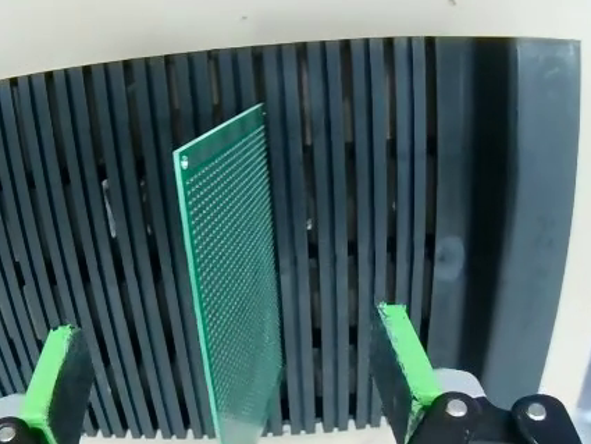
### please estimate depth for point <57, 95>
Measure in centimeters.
Around 17.1 cm.

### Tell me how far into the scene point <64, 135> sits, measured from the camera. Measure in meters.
Around 0.176 m.

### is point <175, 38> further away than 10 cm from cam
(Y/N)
Y.

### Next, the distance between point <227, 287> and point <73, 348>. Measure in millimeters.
Around 49 mm.

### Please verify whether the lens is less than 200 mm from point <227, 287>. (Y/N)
Y.

